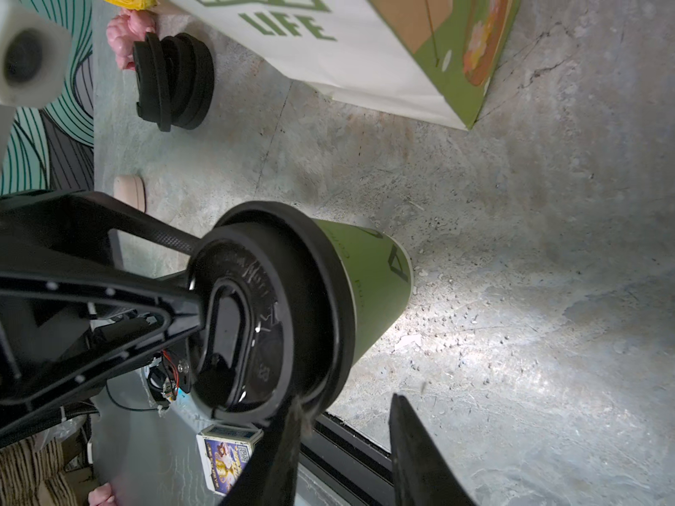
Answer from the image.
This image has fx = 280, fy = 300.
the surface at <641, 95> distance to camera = 4.9 in
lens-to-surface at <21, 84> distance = 4.4 in
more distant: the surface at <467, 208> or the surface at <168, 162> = the surface at <168, 162>
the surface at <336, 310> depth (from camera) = 3.7 in
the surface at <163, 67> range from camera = 11.0 in
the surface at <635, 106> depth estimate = 5.0 in
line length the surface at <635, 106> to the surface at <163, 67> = 14.1 in
